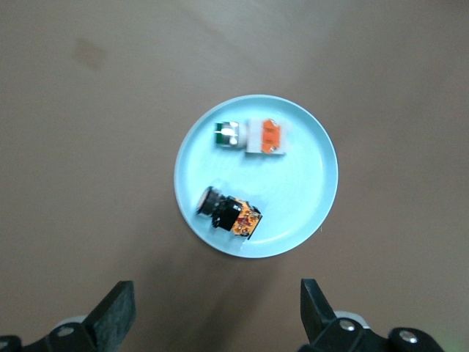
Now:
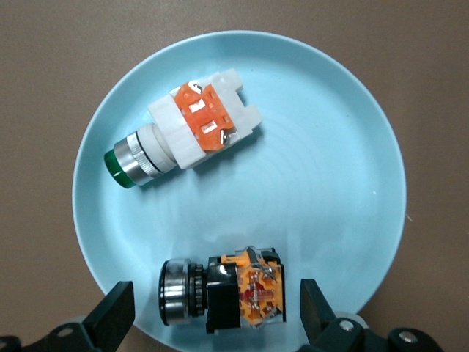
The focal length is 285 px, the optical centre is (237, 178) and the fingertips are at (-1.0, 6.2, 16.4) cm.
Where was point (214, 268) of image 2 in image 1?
[232, 201]
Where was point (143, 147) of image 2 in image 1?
[237, 132]
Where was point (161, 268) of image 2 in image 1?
[207, 188]
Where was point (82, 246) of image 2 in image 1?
[178, 156]
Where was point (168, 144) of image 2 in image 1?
[249, 138]
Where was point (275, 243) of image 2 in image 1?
[260, 206]
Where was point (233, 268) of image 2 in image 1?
[240, 205]
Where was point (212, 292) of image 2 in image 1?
[227, 211]
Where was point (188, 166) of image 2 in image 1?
[249, 152]
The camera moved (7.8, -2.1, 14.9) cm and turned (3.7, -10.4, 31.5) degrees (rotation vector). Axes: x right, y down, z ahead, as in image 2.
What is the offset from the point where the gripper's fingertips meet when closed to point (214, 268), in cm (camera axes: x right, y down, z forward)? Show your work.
In image 1: (232, 201)
Lens distortion: small
Corrected for the turn = (232, 201) rotated by (-3.7, 10.4, -31.5) degrees = (300, 204)
Disparity in x = 300 - 214 = 86 px
Pixels from centre = 300 - 237 = 63 px
Depth = (focal length · move right - pixels from centre · move ahead) / disparity = (285 · 7.8 - 63 · 14.9) / 86 = (2223 - 938.7) / 86 = 1284.3 / 86 = 14.9 cm
Right of the camera = (x - centre x) · depth / focal length = (214 - 237) · 14.9 / 285 = -1.2 cm
Down from the camera = (y - centre y) · depth / focal length = (268 - 178) · 14.9 / 285 = 4.7 cm
From the fingertips = (right, down, depth) - fingertips = (-1.2, 4.7, 14.9) - (-1.0, 6.2, 16.4) = (-0.2, -1.5, -1.5) cm
Would closing now pinch that exact spot? maybe
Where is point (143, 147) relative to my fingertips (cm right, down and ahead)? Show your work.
In image 1: (237, 132)
Lens distortion: small
Corrected for the turn = (237, 132) rotated by (-3.7, 10.4, -31.5) degrees = (267, 142)
Disparity in x = 267 - 143 = 124 px
Pixels from centre = 267 - 237 = 30 px
Depth = (focal length · move right - pixels from centre · move ahead) / disparity = (285 · 7.8 - 30 · 14.9) / 124 = (2223 - 447) / 124 = 1776 / 124 = 14.3 cm
Right of the camera = (x - centre x) · depth / focal length = (143 - 237) · 14.3 / 285 = -4.7 cm
Down from the camera = (y - centre y) · depth / focal length = (147 - 178) · 14.3 / 285 = -1.6 cm
From the fingertips = (right, down, depth) - fingertips = (-4.7, -1.6, 14.3) - (-1.0, 6.2, 16.4) = (-3.7, -7.8, -2.1) cm
Would closing now pinch that exact spot? no
